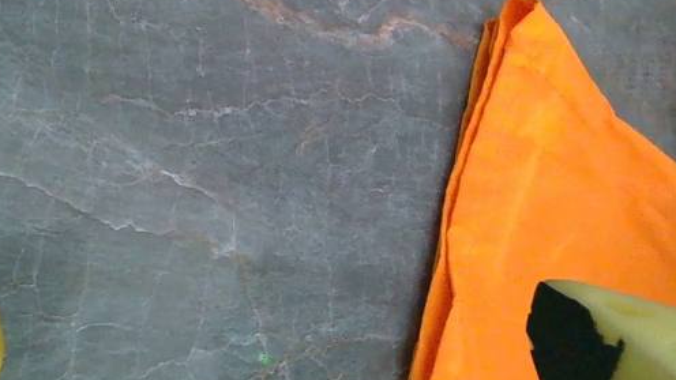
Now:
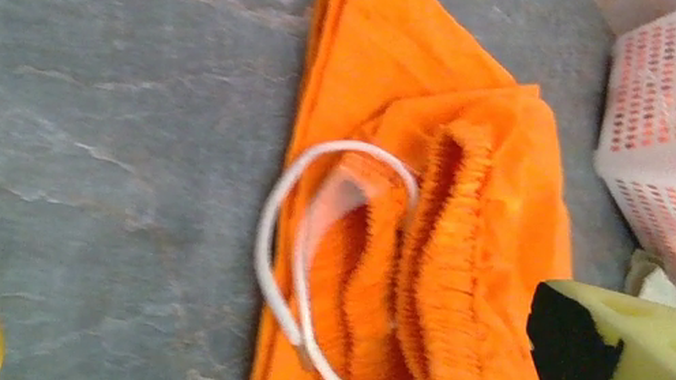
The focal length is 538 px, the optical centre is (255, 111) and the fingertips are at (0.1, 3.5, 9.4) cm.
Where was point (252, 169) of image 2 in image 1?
[332, 194]
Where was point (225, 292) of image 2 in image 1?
[306, 321]
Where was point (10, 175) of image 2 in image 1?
[99, 204]
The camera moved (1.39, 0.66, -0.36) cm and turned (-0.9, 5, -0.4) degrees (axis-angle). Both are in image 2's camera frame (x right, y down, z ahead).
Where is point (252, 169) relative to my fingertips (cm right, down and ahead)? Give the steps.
Same point in image 1: (332, 194)
Lens distortion: small
Without the rotation = (332, 194) rotated by (0.9, -5, 0.4) degrees = (284, 185)
Shift in x = 284 - 252 = 32 px
Pixels from centre = 284 - 255 = 29 px
Depth = (focal length · move right - pixels from centre · move ahead) / shift = (538 · 1.39 - 29 · (-0.36)) / 32 = (747.82 - (-10.44)) / 32 = 758.26 / 32 = 23.7 cm
Right of the camera = (x - centre x) · depth / focal length = (252 - 255) · 23.7 / 538 = -0.1 cm
Down from the camera = (y - centre y) · depth / focal length = (169 - 111) · 23.7 / 538 = 2.6 cm
From the fingertips = (right, down, depth) - fingertips = (-0.1, 2.6, 23.7) - (0.1, 3.5, 9.4) = (-0.2, -0.9, 14.3) cm
Between the fingers? no
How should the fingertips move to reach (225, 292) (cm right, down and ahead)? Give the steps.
Same point in image 1: (306, 321)
Lens distortion: small
Without the rotation = (306, 321) rotated by (0.9, -5, 0.4) degrees = (257, 311)
Shift in x = 257 - 225 = 32 px
Pixels from centre = 257 - 255 = 2 px
Depth = (focal length · move right - pixels from centre · move ahead) / shift = (538 · 1.39 - 2 · (-0.36)) / 32 = (747.82 - (-0.72)) / 32 = 748.54 / 32 = 23.4 cm
Right of the camera = (x - centre x) · depth / focal length = (225 - 255) · 23.4 / 538 = -1.3 cm
Down from the camera = (y - centre y) · depth / focal length = (292 - 111) · 23.4 / 538 = 7.9 cm
From the fingertips = (right, down, depth) - fingertips = (-1.3, 7.9, 23.4) - (0.1, 3.5, 9.4) = (-1.4, 4.4, 14.0) cm
Between the fingers? no
